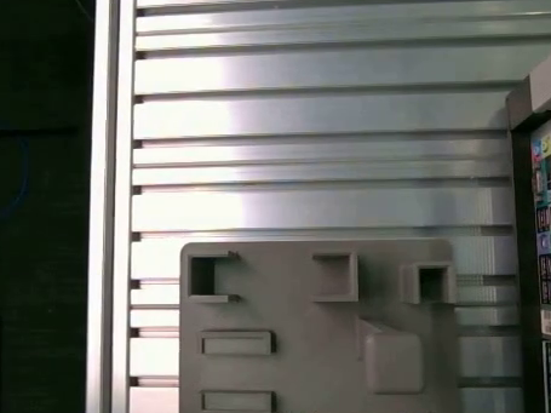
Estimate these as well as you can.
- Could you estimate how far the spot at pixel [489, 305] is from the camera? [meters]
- That's 0.371 m.
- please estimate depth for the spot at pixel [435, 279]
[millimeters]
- Somewhere near 354 mm.
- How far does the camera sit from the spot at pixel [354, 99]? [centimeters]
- Depth: 40.4 cm.
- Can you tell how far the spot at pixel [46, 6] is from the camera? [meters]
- About 1.389 m.
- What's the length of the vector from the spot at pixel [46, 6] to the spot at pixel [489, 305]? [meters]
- My estimate is 1.450 m.
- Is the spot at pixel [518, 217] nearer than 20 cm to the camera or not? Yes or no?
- No.
